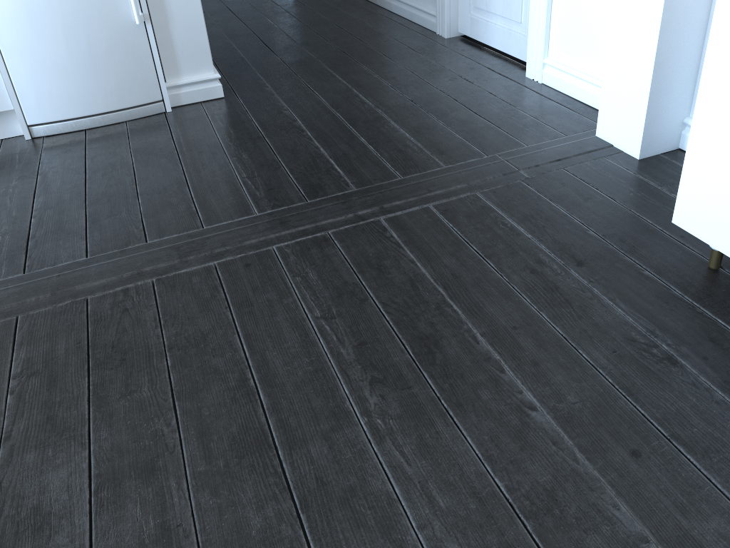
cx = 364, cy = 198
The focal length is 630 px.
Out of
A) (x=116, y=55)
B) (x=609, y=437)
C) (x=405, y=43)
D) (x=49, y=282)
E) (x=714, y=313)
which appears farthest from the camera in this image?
(x=405, y=43)

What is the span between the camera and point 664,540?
3.37ft

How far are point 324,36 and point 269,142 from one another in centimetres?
155

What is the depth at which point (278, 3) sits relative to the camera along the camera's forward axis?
4763 mm

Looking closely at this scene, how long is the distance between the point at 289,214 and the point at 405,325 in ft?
2.14

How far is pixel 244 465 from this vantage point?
3.96 feet

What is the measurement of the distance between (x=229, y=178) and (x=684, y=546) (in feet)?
5.70

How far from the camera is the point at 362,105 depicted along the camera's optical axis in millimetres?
2811

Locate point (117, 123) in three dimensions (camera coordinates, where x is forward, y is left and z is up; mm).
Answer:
(2833, 1115, 343)

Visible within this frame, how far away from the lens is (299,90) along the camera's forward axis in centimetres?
305

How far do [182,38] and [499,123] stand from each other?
4.83 feet

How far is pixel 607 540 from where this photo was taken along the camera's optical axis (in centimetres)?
103

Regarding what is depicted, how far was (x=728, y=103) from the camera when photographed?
1370mm

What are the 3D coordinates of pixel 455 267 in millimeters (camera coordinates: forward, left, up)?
(1710, -246, -187)

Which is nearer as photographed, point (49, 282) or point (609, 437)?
point (609, 437)

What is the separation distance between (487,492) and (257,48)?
3.09 metres

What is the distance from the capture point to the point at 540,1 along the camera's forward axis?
9.00 ft

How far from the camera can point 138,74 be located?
9.11 ft

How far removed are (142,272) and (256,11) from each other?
322cm

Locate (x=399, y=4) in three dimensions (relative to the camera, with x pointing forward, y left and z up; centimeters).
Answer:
(416, -23, 129)

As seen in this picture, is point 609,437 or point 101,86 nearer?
point 609,437

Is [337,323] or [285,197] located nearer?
[337,323]

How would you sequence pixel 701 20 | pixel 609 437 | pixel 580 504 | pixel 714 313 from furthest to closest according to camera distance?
pixel 701 20 > pixel 714 313 > pixel 609 437 > pixel 580 504
